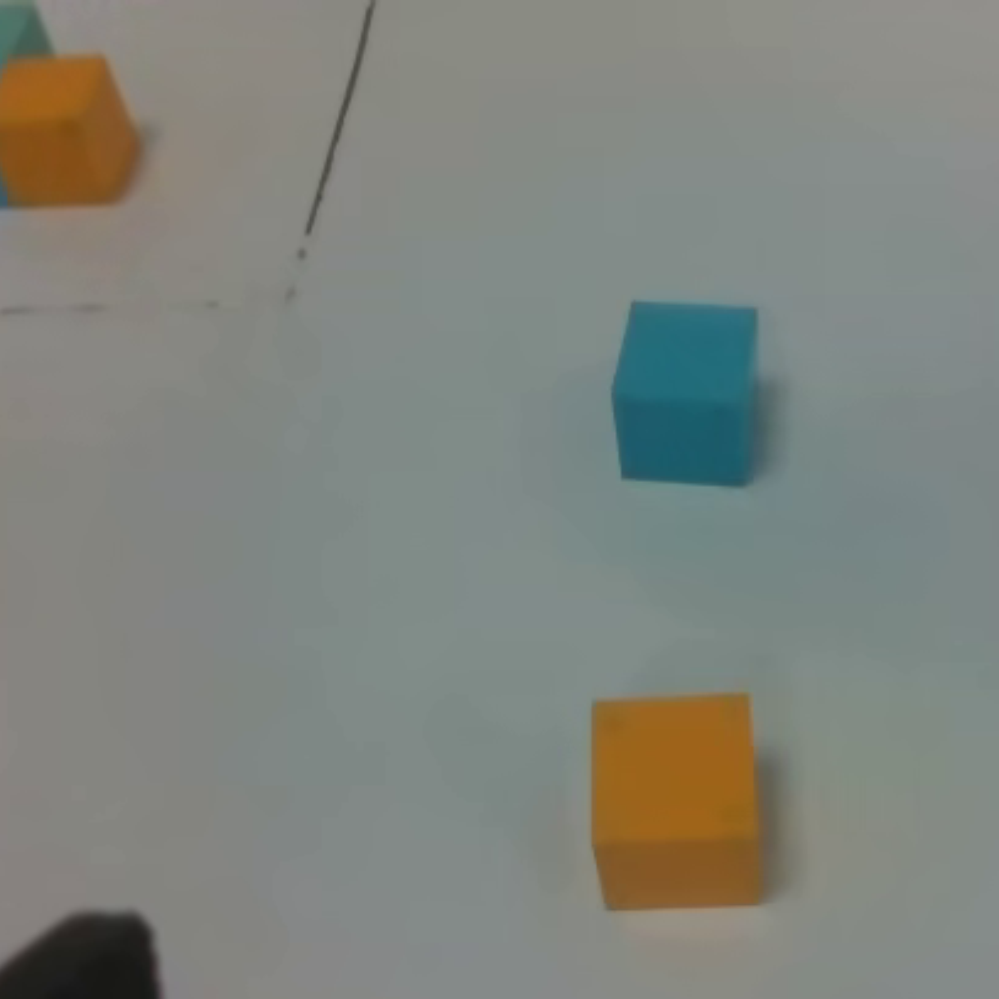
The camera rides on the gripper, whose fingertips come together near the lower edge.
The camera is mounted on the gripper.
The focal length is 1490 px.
The side offset from the fingertips to the loose blue cube at x=686, y=391 works out to two centimetres right.
In the gripper's forward direction, the gap from the tips to the loose blue cube at x=686, y=391 measures thirty-three centimetres.
The gap between the jaw tips and the loose orange cube at x=678, y=796 is about twenty-four centimetres.
